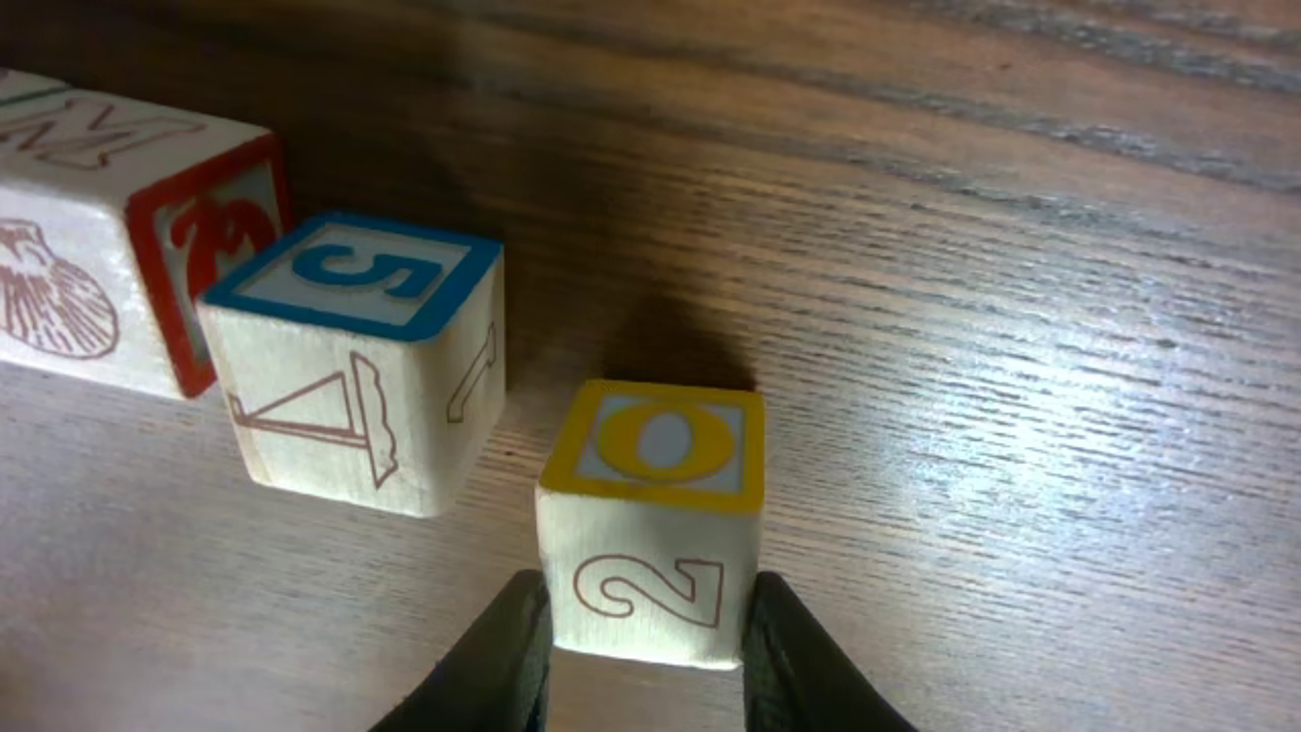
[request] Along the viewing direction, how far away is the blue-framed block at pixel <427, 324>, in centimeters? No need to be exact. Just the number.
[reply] 8
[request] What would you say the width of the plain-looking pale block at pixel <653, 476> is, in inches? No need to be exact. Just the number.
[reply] 1
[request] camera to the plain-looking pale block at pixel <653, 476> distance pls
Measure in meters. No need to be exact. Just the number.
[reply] 0.09
